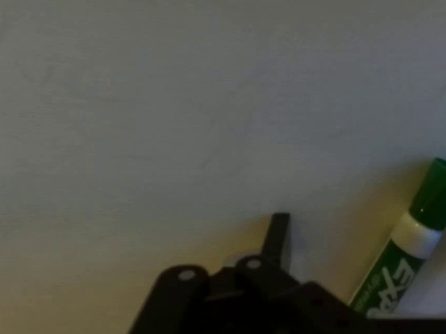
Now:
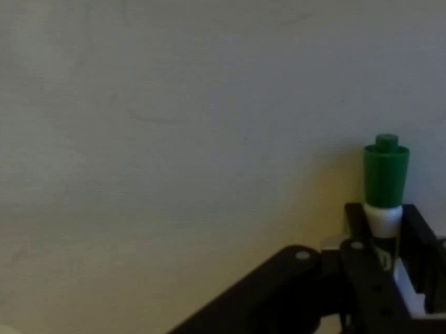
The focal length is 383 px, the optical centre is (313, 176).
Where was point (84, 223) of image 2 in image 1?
[22, 224]
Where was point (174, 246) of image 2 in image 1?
[135, 246]
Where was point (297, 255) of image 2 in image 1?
on the gripper
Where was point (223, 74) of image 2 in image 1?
[183, 44]
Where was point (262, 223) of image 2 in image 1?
[236, 217]
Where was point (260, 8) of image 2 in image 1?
out of view
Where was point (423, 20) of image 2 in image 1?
out of view
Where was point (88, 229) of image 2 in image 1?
[28, 231]
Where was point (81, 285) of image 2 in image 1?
[25, 295]
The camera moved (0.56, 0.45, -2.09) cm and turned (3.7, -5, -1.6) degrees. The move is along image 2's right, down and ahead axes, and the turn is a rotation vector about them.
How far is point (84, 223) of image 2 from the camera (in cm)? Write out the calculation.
Same point in image 1: (22, 224)
Lens distortion: small
With the camera's turn undone = (22, 224) rotated by (-3.7, 5, 1.6) degrees = (68, 238)
Parallax in x = 68 - 84 = -16 px
Pixels from centre = 68 - 313 = -245 px
Depth = (focal length * move right - pixels from centre * move ahead) / parallax = (383 * 0.56 - (-245) * (-2.09)) / (-16) = (214.48 - 512.05) / (-16) = -297.57 / (-16) = 18.6 cm
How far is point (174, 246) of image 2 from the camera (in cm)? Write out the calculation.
Same point in image 1: (135, 246)
Lens distortion: small
With the camera's turn undone = (135, 246) rotated by (-3.7, 5, 1.6) degrees = (170, 264)
Parallax in y = 264 - 246 = 18 px
Pixels from centre = 264 - 176 = 88 px
Depth = (focal length * move down - pixels from centre * move ahead) / parallax = (383 * 0.45 - 88 * (-2.09)) / 18 = (172.35 - (-183.92)) / 18 = 356.27 / 18 = 19.8 cm
